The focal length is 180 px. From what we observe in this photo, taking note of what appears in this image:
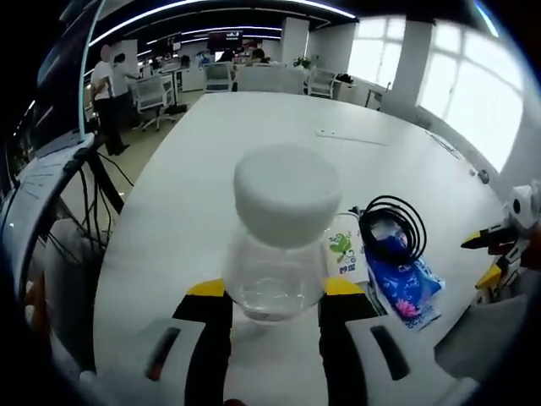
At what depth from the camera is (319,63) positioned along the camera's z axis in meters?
3.866

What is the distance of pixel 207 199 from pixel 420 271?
344 millimetres

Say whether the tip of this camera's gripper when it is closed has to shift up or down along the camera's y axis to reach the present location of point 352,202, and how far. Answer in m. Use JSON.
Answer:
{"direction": "up", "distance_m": 0.050}

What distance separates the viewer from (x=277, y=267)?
78 millimetres

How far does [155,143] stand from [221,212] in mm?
2337

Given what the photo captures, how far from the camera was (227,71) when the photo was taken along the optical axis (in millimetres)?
2034

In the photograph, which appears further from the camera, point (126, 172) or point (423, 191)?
point (126, 172)

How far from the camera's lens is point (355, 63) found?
297.5 cm

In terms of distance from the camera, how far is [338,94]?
8.968ft

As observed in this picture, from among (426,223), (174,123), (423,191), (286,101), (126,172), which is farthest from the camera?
(174,123)

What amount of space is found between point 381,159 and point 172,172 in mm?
536

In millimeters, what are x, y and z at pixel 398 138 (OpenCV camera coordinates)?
(570, -297, 648)

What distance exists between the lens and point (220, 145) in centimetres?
39.6

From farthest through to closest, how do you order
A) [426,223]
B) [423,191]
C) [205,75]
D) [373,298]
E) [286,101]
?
[205,75], [286,101], [423,191], [426,223], [373,298]

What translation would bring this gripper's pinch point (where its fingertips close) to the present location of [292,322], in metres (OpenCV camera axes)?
(0.020, 0.079, 0.036)

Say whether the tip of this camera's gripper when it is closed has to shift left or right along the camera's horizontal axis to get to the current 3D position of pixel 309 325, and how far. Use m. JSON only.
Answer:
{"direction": "right", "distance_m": 0.039}

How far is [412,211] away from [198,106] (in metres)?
0.836

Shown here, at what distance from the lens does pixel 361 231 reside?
225mm

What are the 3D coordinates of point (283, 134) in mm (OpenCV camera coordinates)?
(21, -188, 469)

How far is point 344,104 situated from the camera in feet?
3.065

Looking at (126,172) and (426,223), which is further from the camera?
(126,172)

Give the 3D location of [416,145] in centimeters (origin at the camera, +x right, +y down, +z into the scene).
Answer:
(69.6, -28.0, 65.0)

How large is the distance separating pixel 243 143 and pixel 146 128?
2.949m

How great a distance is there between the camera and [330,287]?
9.0 centimetres

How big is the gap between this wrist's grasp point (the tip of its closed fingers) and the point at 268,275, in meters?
0.050

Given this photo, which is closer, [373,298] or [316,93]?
[373,298]
